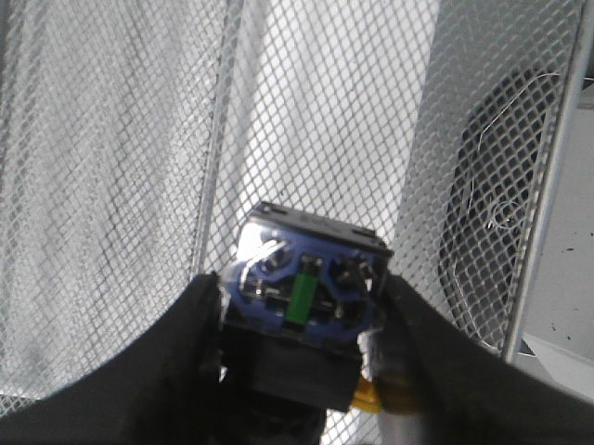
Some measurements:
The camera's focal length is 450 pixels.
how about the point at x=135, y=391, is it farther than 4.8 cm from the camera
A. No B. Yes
B
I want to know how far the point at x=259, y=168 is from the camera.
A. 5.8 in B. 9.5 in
B
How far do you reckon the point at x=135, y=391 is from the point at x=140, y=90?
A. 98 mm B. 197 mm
B
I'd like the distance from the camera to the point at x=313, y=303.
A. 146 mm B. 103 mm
B
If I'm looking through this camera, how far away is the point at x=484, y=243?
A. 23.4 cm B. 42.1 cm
A
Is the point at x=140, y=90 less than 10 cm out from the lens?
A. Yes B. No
B
